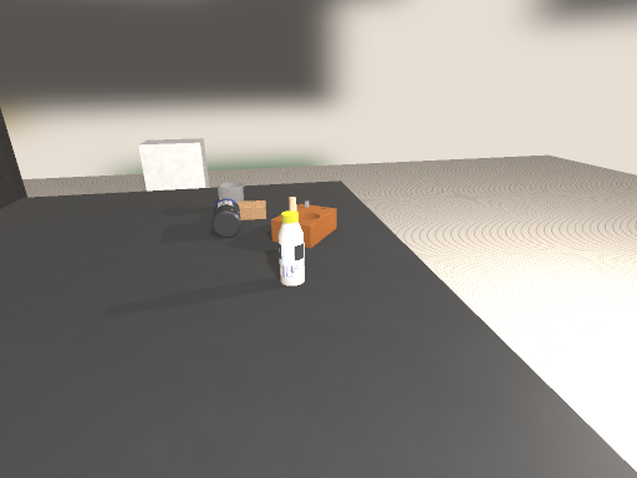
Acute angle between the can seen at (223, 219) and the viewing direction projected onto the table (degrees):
12
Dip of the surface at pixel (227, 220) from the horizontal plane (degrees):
89
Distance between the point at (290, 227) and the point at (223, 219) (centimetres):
29
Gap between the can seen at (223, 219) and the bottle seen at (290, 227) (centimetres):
24
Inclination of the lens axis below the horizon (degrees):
22
